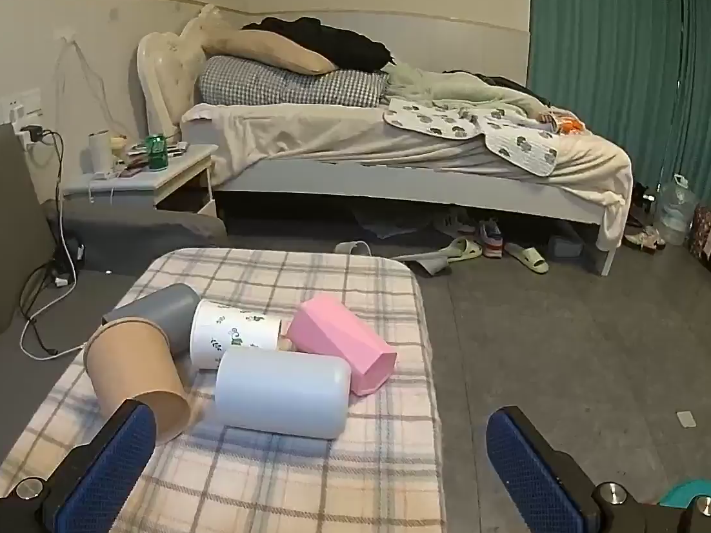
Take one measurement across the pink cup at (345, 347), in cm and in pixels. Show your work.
Real size ≈ 10.7 cm
Edges: (299, 307), (384, 382)
Size in pixels = √((384 - 299)² + (382 - 307)²) = 113 px
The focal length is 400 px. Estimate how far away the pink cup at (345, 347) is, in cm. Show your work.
Distance from the camera = focal length · real size / size in pixels = 400 · 10.7 / 113 = 37.9 cm
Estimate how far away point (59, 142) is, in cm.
101.9
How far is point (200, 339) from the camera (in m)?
0.354
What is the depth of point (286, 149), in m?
1.498
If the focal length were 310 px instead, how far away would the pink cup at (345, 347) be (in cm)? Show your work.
Distance from the camera = focal length · real size / size in pixels = 310 · 10.7 / 113 = 29.4 cm
